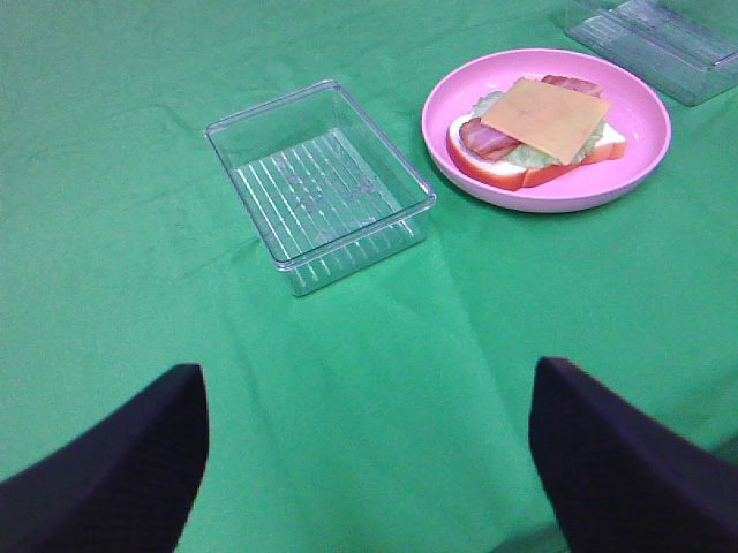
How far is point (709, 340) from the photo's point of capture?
0.389 meters

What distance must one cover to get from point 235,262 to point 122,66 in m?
0.362

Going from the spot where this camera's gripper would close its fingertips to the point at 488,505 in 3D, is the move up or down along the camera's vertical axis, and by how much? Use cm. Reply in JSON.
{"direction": "down", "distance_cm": 11.7}

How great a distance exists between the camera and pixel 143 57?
2.272 feet

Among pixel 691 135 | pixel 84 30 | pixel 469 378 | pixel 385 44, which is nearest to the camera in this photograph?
pixel 469 378

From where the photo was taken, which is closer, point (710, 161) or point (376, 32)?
point (710, 161)

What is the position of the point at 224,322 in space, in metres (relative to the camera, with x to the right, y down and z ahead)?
(-0.108, 0.054, 0.433)

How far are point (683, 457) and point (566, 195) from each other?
1.285 feet

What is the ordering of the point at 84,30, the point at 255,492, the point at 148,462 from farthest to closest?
the point at 84,30 > the point at 255,492 > the point at 148,462

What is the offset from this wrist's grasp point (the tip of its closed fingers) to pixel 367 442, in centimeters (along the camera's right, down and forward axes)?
(0.0, 9.1, 24.3)

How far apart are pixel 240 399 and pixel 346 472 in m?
0.091

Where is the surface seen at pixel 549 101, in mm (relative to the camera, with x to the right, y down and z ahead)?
(160, -131, 502)

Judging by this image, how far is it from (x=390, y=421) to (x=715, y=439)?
0.197 meters

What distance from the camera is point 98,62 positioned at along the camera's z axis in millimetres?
692

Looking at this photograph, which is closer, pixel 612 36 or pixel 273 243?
pixel 273 243

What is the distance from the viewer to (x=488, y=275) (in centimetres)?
43.9

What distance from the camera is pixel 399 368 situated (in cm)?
39.5

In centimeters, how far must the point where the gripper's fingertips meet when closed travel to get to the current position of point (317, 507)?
25.4

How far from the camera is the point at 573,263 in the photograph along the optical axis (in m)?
0.439

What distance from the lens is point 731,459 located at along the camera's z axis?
0.339 m

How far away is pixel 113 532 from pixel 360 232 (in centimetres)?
34.4

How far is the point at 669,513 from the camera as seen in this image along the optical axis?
72mm

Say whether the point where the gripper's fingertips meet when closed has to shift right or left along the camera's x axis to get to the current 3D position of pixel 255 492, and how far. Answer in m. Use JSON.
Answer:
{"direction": "left", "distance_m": 0.068}

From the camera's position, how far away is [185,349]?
42.1 cm

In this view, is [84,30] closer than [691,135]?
No

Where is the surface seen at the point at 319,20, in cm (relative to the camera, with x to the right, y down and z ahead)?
(-5.8, -28.8, 71.2)

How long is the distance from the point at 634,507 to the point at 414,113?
0.525 meters
